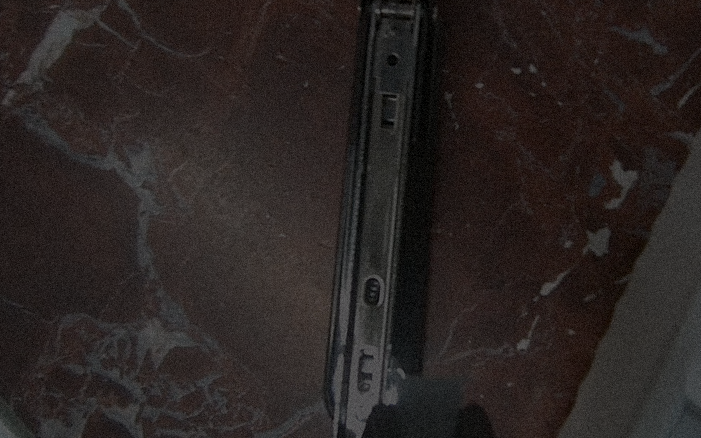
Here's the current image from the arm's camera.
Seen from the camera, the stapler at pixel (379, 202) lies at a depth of 15.9cm.
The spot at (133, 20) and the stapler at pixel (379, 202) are 12.2cm apart.
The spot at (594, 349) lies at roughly 17.9cm from the camera.
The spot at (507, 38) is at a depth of 16.7cm.
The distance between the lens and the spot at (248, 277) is 20.3cm.
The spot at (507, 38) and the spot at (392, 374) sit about 11.8cm from each other.
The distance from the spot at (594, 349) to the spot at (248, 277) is 13.6cm.
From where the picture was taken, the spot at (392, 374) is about 16.7cm away.
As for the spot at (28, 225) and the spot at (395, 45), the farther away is the spot at (28, 225).
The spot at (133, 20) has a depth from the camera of 19.6cm.
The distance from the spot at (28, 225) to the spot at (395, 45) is 16.6cm.
